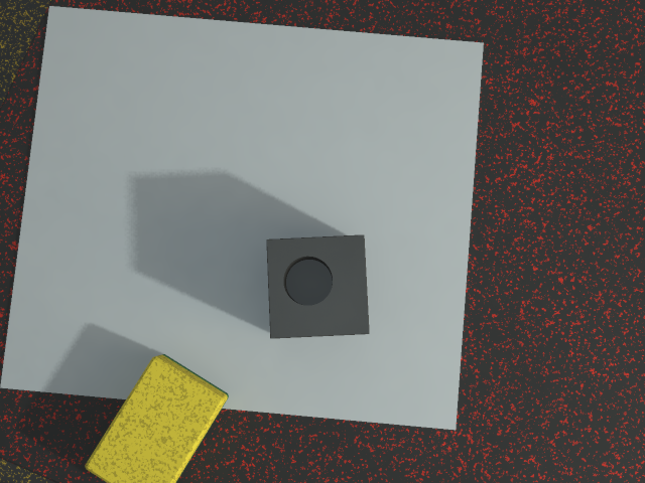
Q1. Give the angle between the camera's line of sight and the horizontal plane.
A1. 85°.

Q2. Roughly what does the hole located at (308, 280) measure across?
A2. 0.033 m.

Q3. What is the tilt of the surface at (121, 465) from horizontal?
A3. 0°.

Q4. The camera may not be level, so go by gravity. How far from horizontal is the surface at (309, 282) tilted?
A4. 0°.

